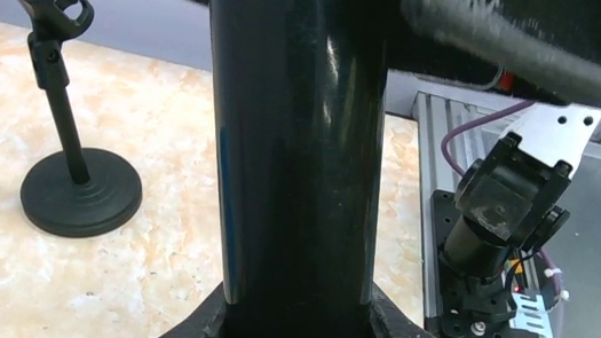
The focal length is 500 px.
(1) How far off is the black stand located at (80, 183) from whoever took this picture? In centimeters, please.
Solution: approx. 48.0 cm
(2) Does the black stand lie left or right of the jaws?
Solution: left
